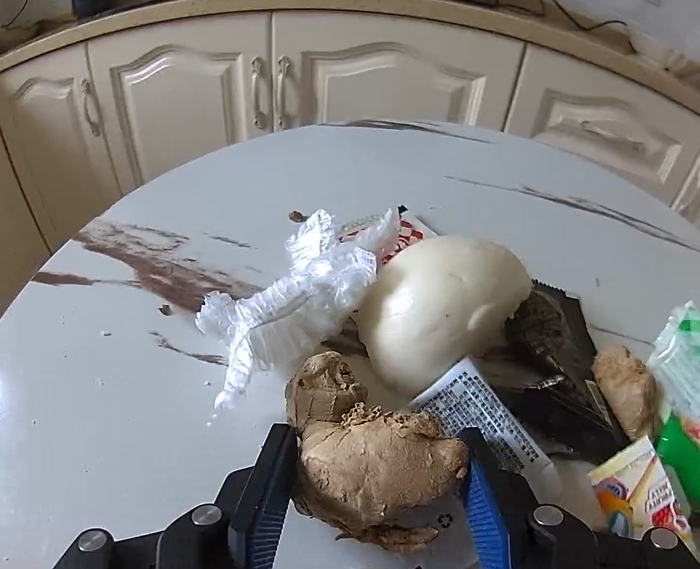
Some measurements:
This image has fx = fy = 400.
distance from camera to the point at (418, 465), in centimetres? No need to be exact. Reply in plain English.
The distance from the camera to the point at (418, 465) is 10cm.
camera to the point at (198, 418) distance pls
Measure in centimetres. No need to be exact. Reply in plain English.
Along the camera's viewing axis, the point at (198, 418) is 13cm out.
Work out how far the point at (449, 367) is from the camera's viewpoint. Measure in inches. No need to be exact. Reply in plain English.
The camera sees the point at (449, 367) at a depth of 5in.
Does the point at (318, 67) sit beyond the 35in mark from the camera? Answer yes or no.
No
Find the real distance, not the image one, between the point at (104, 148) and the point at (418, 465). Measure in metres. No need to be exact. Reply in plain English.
In the real scene, the point at (104, 148) and the point at (418, 465) are separated by 0.94m, point to point.
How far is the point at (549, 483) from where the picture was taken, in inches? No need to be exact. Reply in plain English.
The z-distance from the camera to the point at (549, 483) is 5in.
